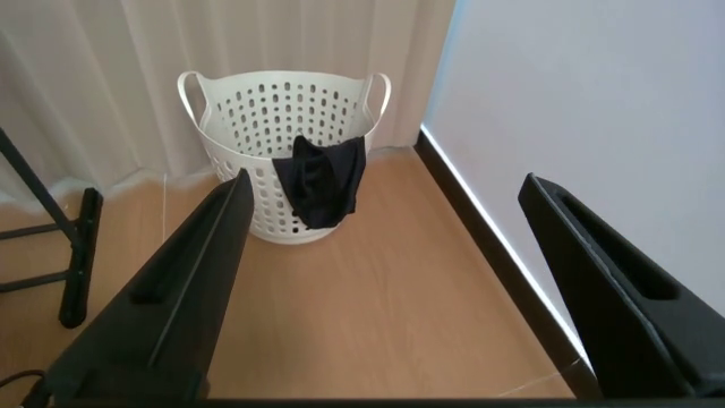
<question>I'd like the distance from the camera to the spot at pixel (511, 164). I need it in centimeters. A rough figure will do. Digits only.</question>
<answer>90</answer>
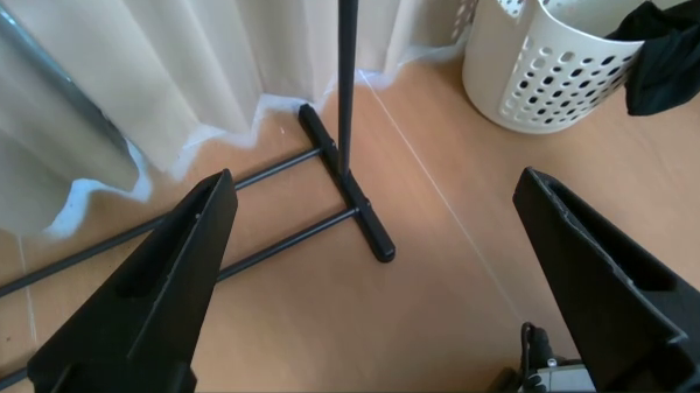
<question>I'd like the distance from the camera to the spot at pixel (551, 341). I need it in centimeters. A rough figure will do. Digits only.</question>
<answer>73</answer>
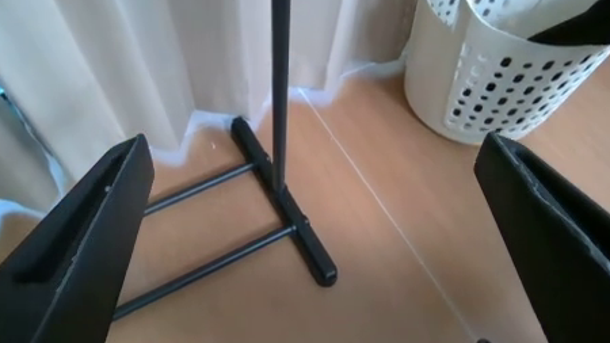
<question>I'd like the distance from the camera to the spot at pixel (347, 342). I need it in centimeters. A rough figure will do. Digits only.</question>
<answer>77</answer>
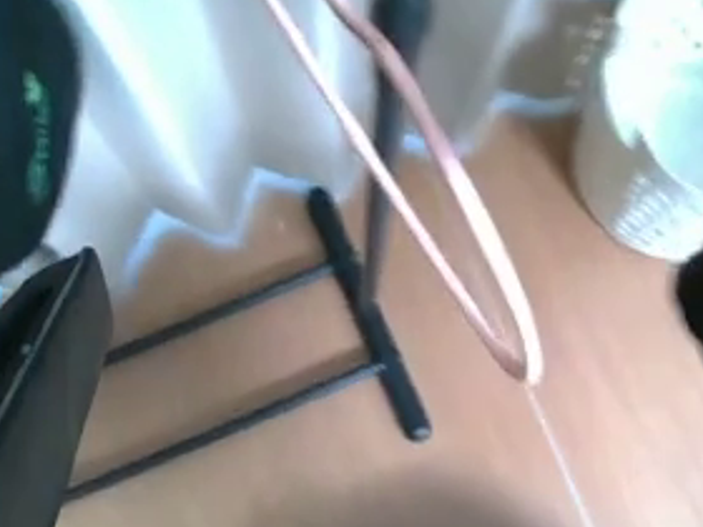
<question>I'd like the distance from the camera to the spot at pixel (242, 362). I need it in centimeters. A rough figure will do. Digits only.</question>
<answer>123</answer>
